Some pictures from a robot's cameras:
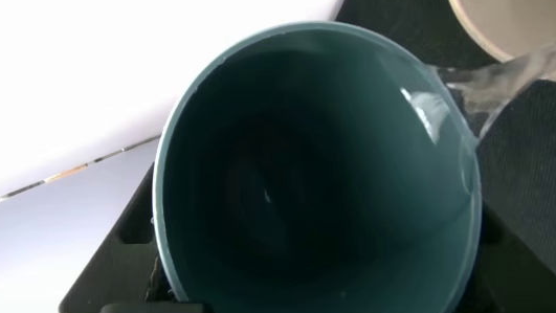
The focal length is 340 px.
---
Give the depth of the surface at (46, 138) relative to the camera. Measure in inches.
About 12.6 inches

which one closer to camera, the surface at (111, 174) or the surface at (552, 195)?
The surface at (552, 195)

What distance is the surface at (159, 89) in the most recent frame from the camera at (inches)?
About 13.1 inches

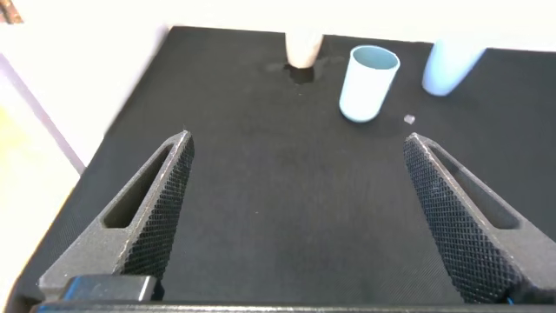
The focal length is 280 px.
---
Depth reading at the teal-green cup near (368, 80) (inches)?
About 15.5 inches

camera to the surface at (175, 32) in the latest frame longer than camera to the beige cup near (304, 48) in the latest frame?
Yes

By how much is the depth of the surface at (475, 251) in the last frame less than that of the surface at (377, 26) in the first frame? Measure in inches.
7.8 inches

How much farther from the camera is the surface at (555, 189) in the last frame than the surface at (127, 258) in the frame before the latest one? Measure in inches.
11.9 inches

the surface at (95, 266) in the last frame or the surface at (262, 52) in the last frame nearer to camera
The surface at (95, 266) in the last frame

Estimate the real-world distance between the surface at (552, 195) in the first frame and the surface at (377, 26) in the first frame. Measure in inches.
About 6.6 inches

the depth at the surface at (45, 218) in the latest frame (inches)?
About 13.5 inches

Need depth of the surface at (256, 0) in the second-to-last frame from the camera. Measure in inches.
About 11.0 inches

